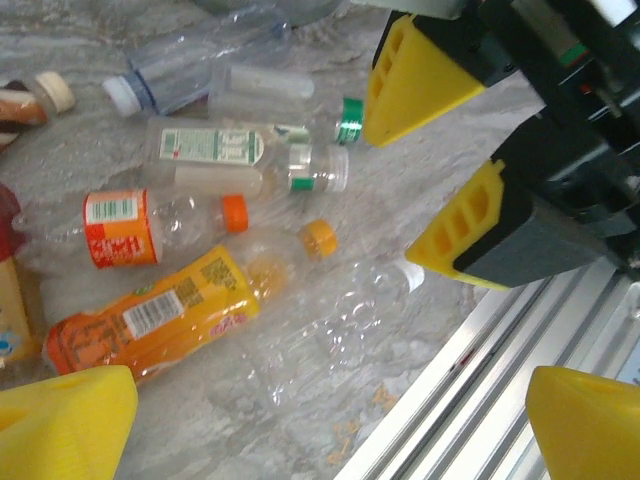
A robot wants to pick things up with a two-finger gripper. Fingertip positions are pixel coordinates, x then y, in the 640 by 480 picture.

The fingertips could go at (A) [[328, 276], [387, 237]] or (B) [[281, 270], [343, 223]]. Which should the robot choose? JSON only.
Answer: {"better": "B", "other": "slips"}

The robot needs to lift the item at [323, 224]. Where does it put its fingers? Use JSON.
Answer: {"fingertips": [[282, 268], [343, 227]]}

